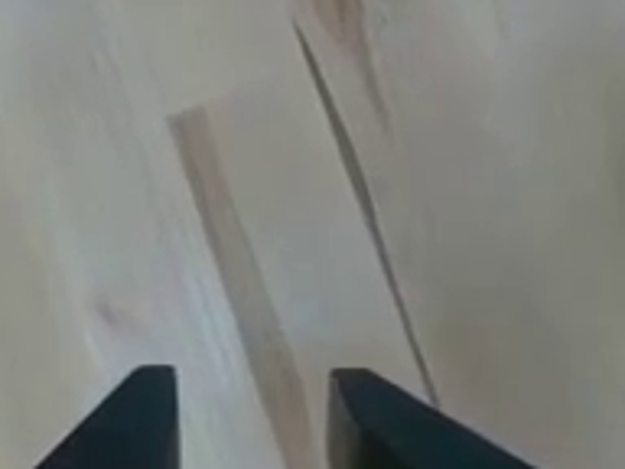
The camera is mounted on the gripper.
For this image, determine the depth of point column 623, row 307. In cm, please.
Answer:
29.4
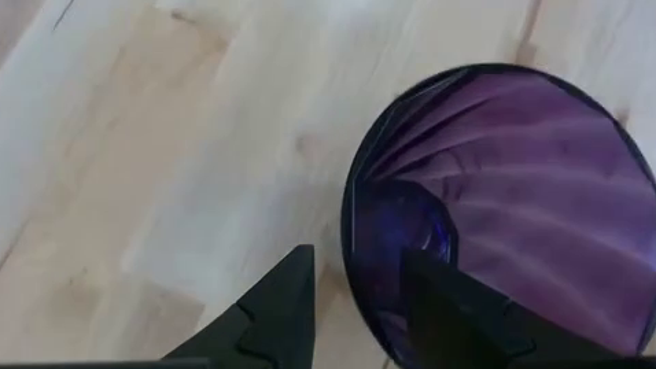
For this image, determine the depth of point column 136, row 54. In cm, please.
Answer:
21.9
